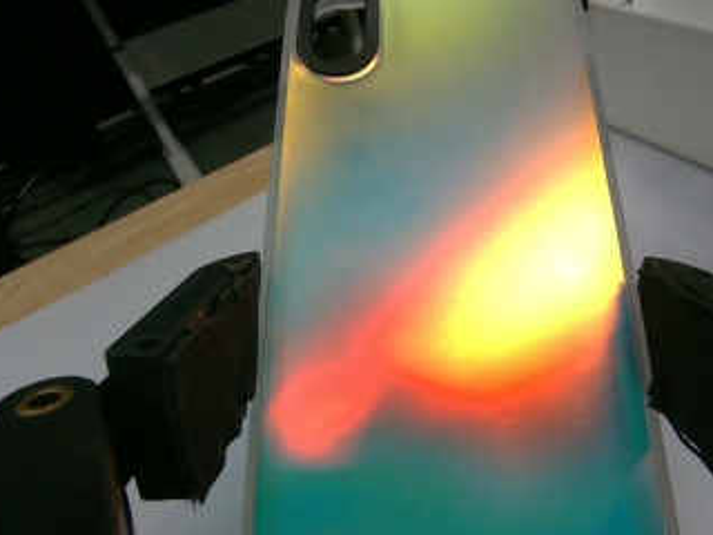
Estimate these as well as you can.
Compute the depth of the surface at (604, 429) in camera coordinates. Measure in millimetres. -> Looks like 77 millimetres.
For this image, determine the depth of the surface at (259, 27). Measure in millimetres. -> It's roughly 1610 millimetres from the lens.
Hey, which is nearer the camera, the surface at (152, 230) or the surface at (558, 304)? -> The surface at (558, 304) is closest.
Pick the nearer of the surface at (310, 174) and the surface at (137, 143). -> That's the surface at (310, 174).
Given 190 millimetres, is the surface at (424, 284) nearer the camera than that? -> yes
